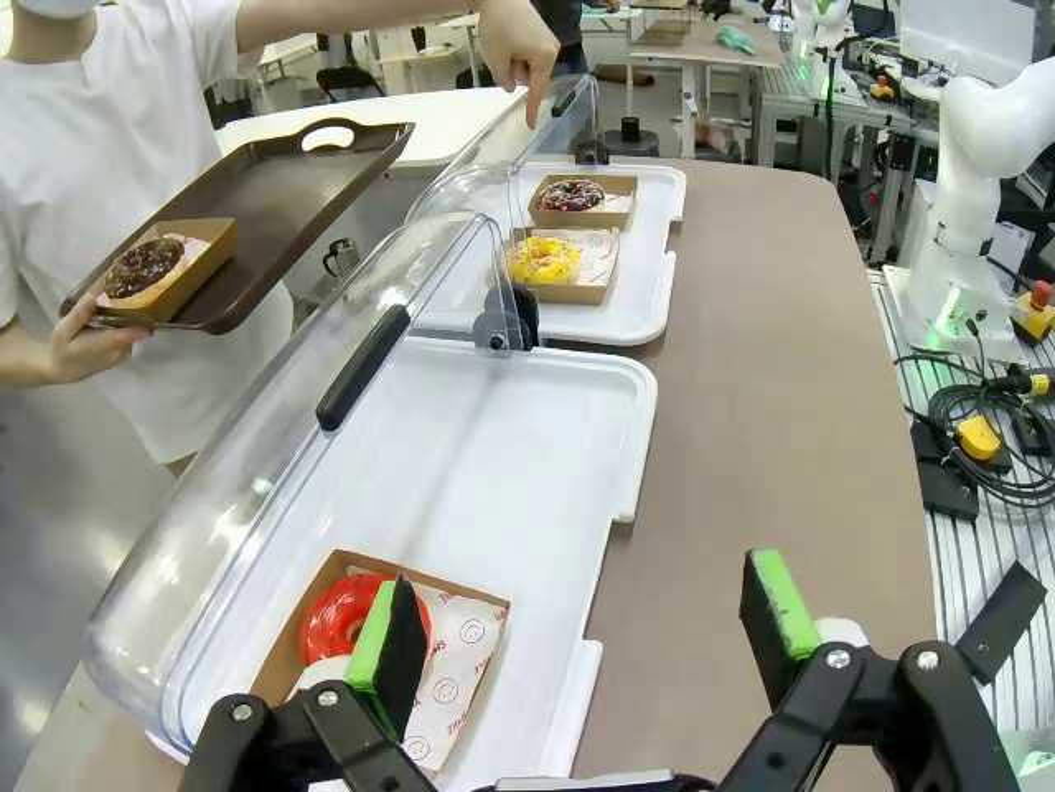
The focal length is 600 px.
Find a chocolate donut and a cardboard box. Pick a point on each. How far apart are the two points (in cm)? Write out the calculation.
Chocolate donut: pixel (572, 193), depth ≈ 79.5 cm
Cardboard box: pixel (620, 188), depth ≈ 85.4 cm
Difference in the image plane ≈ 8.4 cm
Depth difference = 85.4 - 79.5 = 5.9 cm
Straight-line distance = √(difference in the image plane² + depth difference²) = √(8.4² + 5.9²) = 10.3 cm
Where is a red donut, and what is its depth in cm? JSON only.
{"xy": [338, 611], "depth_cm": 37.4}
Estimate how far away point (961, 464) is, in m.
0.589
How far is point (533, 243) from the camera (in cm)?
71.7
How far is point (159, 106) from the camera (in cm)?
51.6
